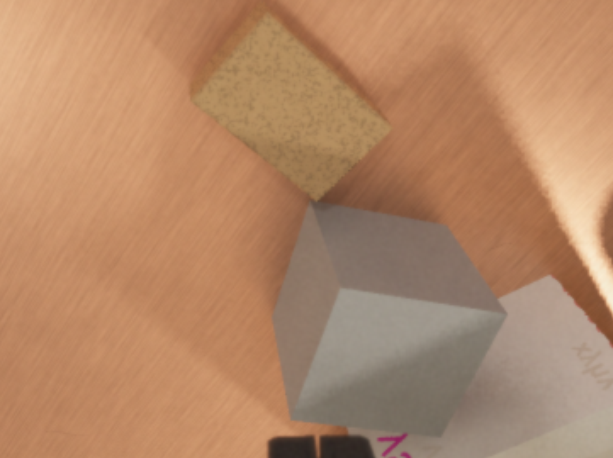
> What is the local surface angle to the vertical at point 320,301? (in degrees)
approximately 0°
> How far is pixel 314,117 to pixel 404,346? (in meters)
approximately 0.075 m
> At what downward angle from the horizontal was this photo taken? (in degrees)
approximately 58°
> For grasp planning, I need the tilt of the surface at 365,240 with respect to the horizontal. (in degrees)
approximately 90°
